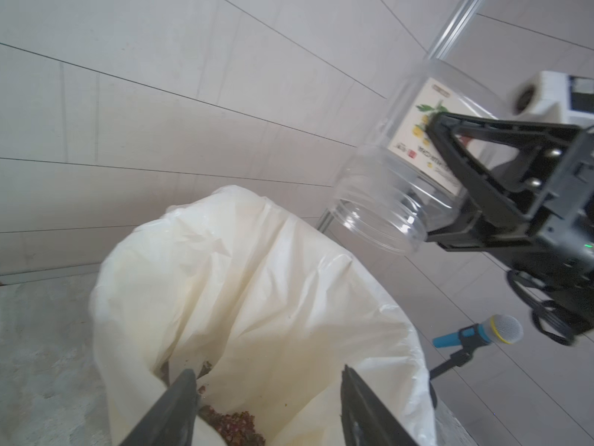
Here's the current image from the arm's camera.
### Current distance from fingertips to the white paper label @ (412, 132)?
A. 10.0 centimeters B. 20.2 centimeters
B

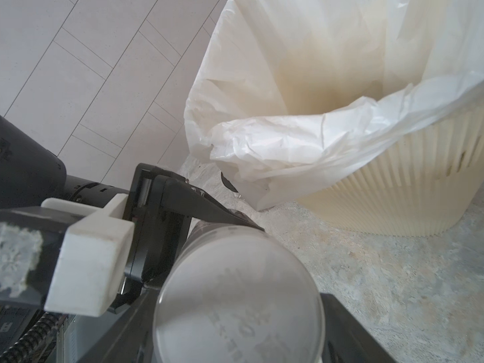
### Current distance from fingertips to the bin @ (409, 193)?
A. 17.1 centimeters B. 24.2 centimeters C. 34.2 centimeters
A

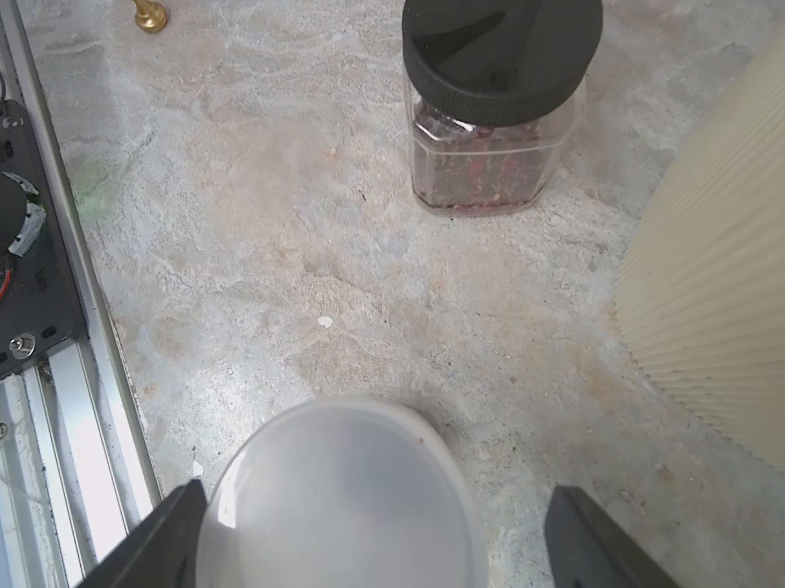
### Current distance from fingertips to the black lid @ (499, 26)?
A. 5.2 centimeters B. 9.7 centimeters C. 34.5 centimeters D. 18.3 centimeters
D

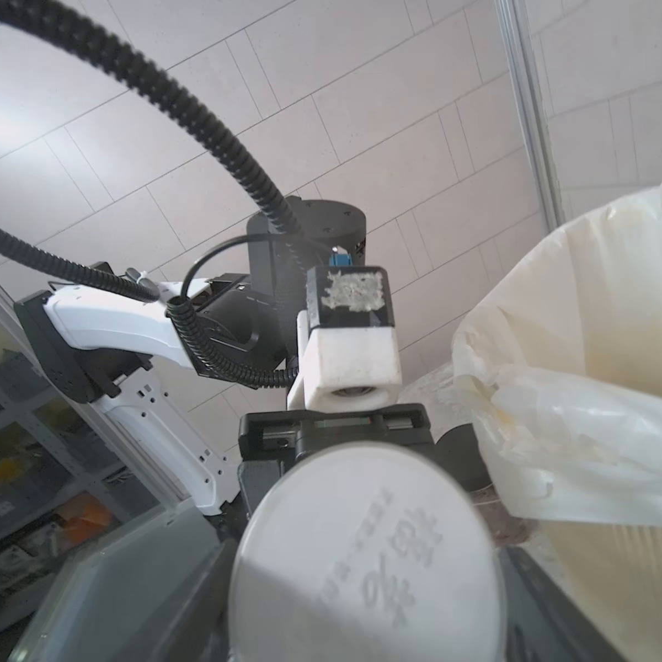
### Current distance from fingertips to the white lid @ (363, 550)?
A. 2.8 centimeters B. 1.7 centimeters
B

